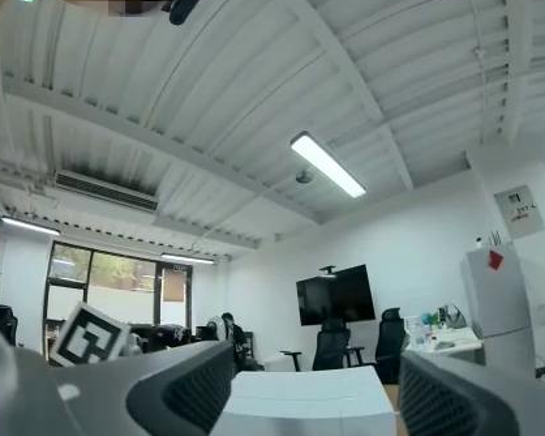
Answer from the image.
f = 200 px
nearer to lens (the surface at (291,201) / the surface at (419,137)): The surface at (419,137)
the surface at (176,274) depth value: 4.36 metres
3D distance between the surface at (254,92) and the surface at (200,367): 2.12 metres
